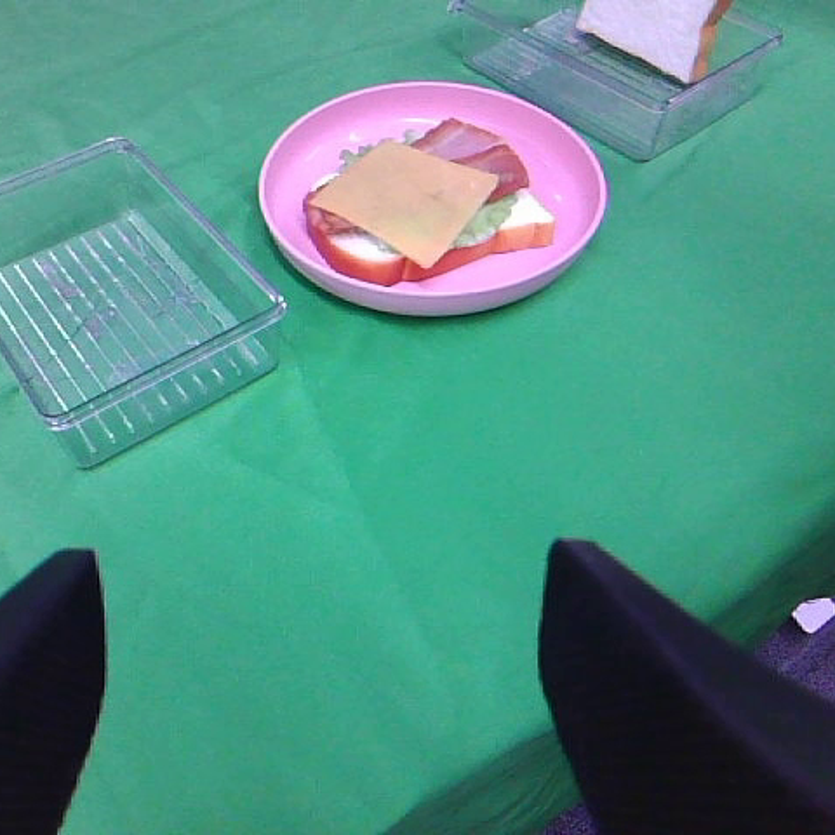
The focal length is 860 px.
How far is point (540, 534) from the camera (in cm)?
40.2
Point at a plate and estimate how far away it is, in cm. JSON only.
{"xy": [562, 166], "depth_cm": 55.2}
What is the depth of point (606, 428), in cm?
44.0
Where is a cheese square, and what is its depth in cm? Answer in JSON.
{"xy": [400, 192], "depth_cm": 51.7}
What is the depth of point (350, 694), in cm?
35.7
